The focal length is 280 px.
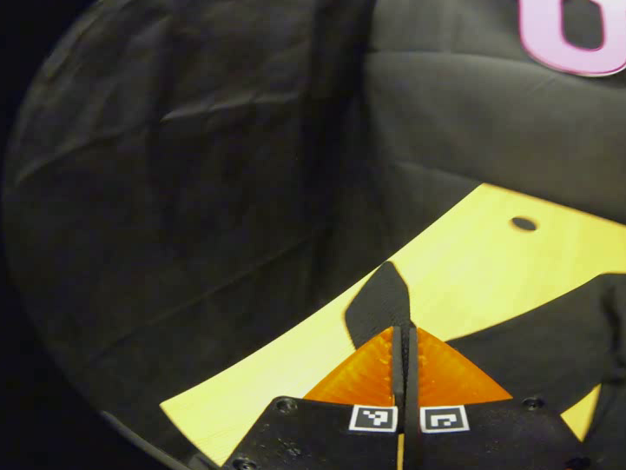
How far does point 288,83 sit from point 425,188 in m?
0.482

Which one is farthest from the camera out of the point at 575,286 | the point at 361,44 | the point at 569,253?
the point at 361,44

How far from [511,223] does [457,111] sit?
0.350 meters

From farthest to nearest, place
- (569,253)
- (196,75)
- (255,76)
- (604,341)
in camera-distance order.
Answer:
1. (255,76)
2. (196,75)
3. (569,253)
4. (604,341)

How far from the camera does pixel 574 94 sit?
0.290 meters

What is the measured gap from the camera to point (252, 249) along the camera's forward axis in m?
0.590

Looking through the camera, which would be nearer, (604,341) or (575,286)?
(604,341)

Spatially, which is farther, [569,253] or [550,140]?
[550,140]

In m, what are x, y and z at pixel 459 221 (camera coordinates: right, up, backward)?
(0.250, 0.025, -0.423)

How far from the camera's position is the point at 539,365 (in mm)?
172

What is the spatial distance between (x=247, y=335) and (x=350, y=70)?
0.806 m

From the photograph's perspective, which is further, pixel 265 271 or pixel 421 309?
pixel 265 271

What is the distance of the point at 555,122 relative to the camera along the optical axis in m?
0.356

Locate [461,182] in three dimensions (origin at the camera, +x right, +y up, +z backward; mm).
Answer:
(373, 151, -612)

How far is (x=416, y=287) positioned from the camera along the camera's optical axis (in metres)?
0.314

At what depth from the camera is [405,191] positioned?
2.516 feet

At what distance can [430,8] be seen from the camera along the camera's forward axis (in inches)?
16.69

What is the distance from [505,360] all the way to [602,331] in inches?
5.32

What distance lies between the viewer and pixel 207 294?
20.98 inches

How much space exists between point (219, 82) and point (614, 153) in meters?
0.798

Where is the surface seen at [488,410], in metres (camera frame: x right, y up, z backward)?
(0.044, -0.062, -0.054)

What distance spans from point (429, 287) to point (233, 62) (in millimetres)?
530

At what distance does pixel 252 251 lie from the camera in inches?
23.30
